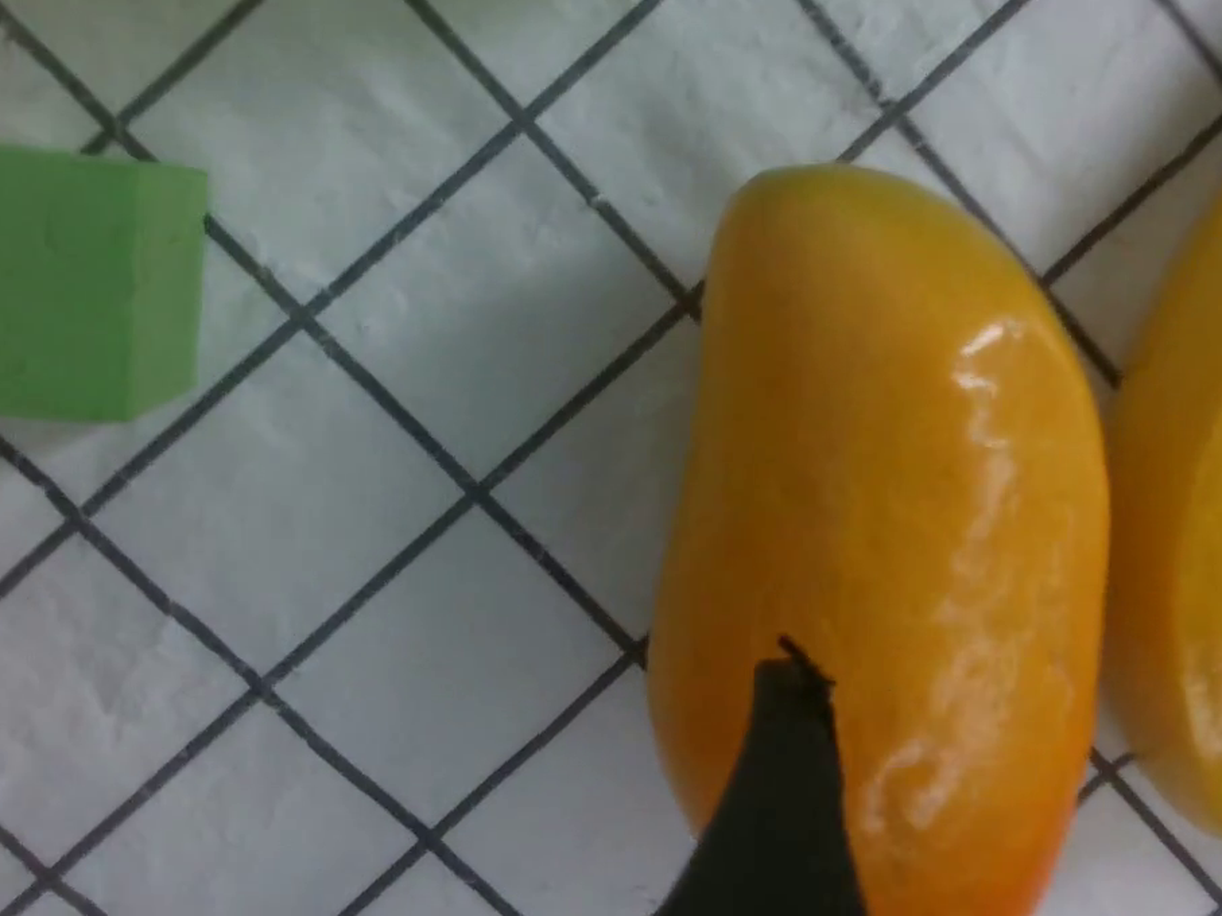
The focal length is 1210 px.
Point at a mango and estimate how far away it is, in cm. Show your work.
Position in the image: (884, 485)
Opposite edges: (676, 511), (1105, 578)
Size in pixels = √((1105 - 676)² + (578 - 511)²) = 434 px
Real size ≈ 6.1 cm
Depth = focal length × real size / size in pixels = 1210 × 6.1 / 434 = 17.0 cm
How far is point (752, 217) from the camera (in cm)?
17.0
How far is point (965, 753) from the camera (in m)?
0.157
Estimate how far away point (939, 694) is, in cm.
15.7
